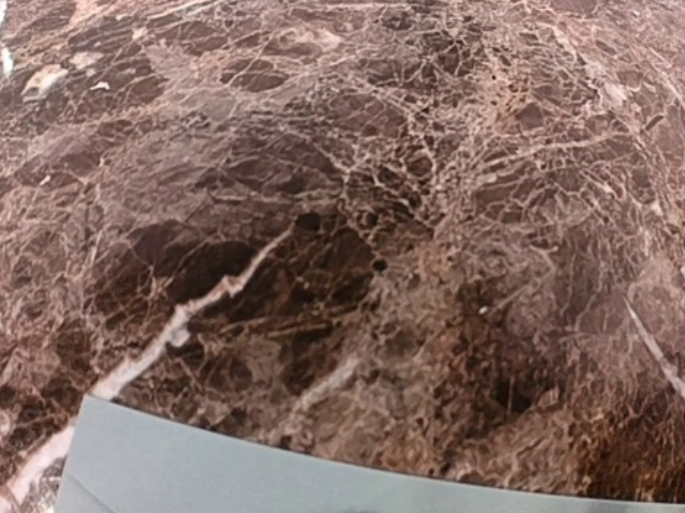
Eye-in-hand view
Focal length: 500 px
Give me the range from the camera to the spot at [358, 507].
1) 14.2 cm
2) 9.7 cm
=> 2)
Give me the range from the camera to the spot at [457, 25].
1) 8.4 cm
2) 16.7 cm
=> 2)
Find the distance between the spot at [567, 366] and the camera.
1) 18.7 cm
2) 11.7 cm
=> 2)
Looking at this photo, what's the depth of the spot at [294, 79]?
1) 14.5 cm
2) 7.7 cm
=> 1)
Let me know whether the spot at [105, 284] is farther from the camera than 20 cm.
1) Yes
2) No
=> 2)
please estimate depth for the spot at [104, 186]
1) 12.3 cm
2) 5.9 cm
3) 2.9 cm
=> 1)
